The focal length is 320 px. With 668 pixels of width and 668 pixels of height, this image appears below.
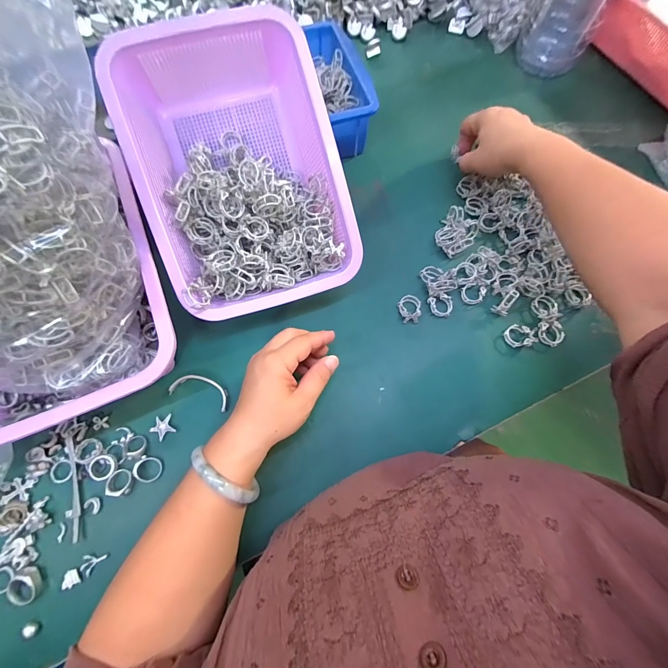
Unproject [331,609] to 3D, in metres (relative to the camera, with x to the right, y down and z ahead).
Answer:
(-0.002, 0.157, 0.183)

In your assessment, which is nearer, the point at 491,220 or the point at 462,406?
the point at 462,406

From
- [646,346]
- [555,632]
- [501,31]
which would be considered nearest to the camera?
[555,632]

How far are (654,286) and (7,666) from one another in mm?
602

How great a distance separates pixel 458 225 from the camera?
1.304ft

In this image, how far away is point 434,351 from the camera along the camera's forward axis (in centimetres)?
36.9

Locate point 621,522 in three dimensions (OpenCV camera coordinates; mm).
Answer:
(154, 101, 172)

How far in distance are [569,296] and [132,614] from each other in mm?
519

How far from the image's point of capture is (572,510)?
189 mm

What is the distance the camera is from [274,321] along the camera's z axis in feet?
1.230

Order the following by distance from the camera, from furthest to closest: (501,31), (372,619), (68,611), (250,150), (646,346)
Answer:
(501,31) > (250,150) > (68,611) > (646,346) > (372,619)

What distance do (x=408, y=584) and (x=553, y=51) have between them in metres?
0.741

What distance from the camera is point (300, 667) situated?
6.47 inches

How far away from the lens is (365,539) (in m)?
0.216

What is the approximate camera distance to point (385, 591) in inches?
7.36

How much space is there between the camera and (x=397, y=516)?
0.223 metres

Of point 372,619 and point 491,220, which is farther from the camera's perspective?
point 491,220

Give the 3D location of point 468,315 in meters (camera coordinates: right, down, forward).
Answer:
(0.161, -0.022, 0.386)

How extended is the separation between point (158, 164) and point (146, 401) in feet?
0.820

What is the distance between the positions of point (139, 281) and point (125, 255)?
0.104 ft

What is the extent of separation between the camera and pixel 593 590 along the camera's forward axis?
0.159 m

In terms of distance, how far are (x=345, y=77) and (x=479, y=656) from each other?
56.0cm

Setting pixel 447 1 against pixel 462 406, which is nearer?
pixel 462 406
